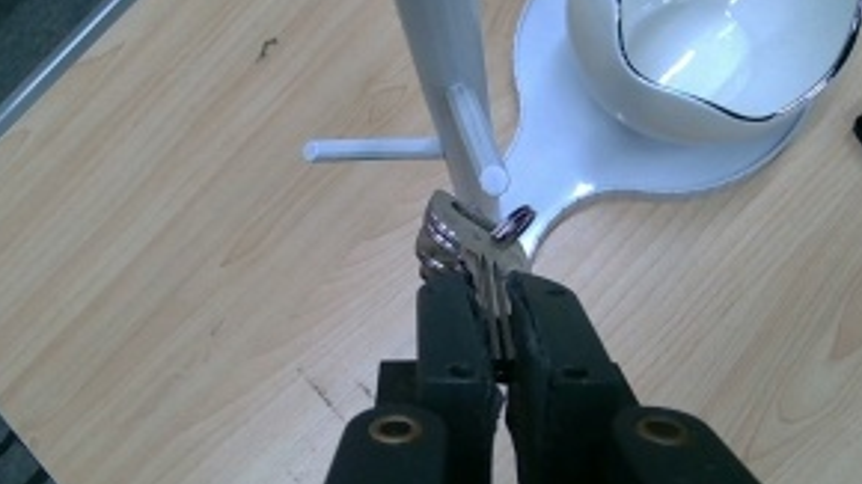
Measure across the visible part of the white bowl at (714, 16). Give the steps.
True size: about 13.3 cm
Edges: (569, 38), (854, 38)
Size in pixels = 854 - 569 = 285 px
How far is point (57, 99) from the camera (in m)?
0.430
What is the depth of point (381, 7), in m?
0.410
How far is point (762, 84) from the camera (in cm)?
33.5
